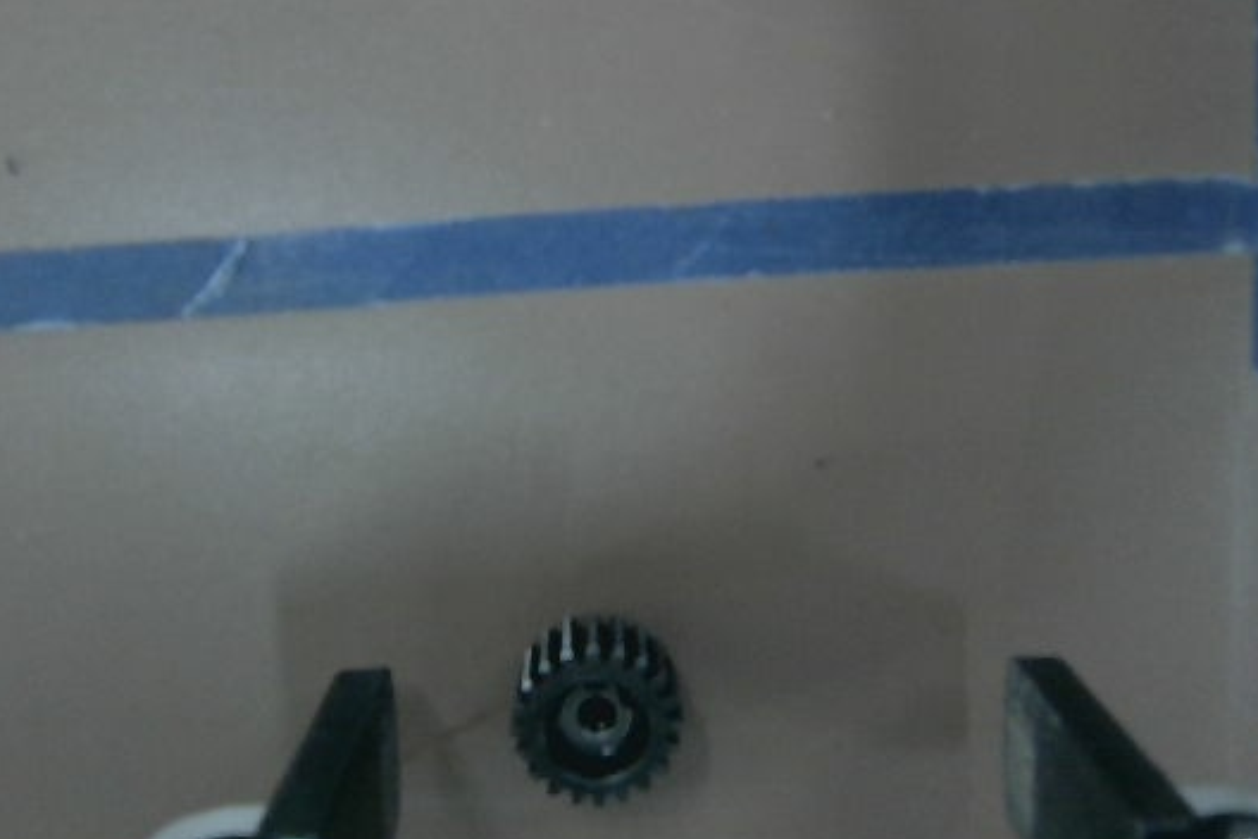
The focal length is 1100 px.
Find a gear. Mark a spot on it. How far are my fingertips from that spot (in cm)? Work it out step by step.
Where the fingertips would meet: at (692, 698), depth: about 16.0 cm
Gear: at (596, 692), depth: about 14.5 cm
Ahead = object depth - fingertip depth = 14.5 - 16.0 = -1.5 cm
Right of the fingertips: about -1.4 cm
Down from the fingertips: about -0.6 cm
Total distance = sqrt(ahead^2 + right^2 + down^2) = sqrt((-1.5)^2 + (-1.4)^2 + (-0.6)^2) = 2.1 cm
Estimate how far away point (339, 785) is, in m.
0.122
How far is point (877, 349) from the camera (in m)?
0.145
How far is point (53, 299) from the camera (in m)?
0.142
